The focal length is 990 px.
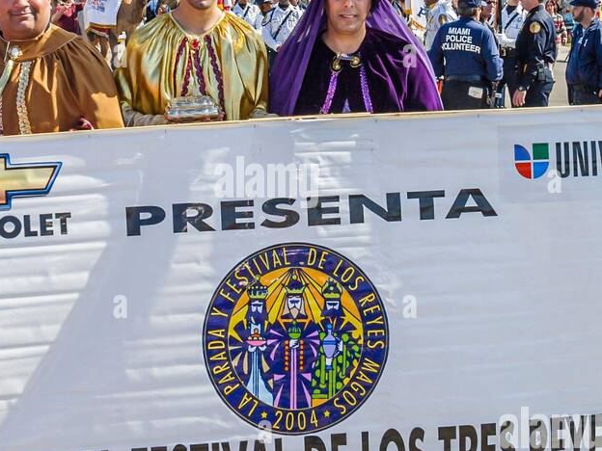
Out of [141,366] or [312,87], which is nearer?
[141,366]

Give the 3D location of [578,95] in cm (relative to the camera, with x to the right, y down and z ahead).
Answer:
(311, -146, 1127)

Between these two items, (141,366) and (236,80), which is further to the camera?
(236,80)

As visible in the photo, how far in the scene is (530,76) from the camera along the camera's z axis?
11518 millimetres

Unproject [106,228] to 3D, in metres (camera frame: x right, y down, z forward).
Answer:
(-0.72, 0.01, 3.62)

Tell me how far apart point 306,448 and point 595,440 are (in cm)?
112

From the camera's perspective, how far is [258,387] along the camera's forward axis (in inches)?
145

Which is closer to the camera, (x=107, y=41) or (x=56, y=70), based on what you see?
(x=56, y=70)

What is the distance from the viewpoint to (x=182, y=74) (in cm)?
442

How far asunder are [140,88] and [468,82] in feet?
22.8

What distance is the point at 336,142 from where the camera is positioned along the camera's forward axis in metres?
3.75

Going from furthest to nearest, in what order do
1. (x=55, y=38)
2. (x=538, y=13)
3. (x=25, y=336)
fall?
(x=538, y=13) > (x=55, y=38) > (x=25, y=336)

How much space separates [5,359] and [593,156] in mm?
2357

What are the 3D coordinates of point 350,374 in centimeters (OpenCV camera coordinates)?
(18, 56, 371)

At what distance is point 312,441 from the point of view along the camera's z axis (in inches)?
145

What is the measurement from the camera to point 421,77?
14.9ft

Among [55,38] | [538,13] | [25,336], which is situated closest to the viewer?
[25,336]

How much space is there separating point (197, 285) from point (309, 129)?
723mm

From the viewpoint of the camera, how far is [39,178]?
11.9 ft

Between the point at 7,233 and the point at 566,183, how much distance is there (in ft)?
6.96

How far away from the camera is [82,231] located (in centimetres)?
361

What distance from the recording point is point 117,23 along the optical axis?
446 inches

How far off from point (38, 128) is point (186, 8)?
890 mm
